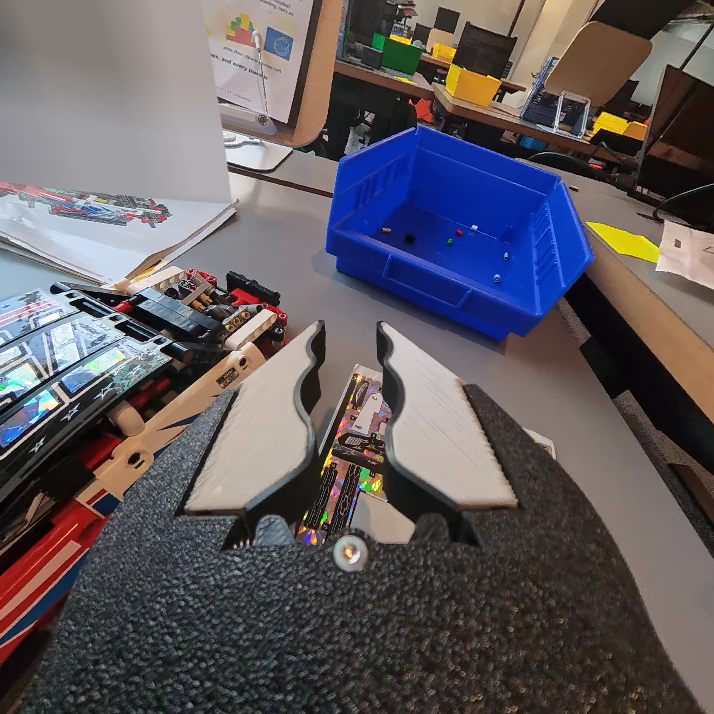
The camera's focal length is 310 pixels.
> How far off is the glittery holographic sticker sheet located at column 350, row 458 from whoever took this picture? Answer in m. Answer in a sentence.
I'd estimate 0.192 meters.
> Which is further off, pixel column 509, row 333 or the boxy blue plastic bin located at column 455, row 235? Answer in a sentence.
The boxy blue plastic bin located at column 455, row 235 is farther.
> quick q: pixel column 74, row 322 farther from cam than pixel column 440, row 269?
nope
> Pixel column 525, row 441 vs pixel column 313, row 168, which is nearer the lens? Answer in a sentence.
That's pixel column 525, row 441.
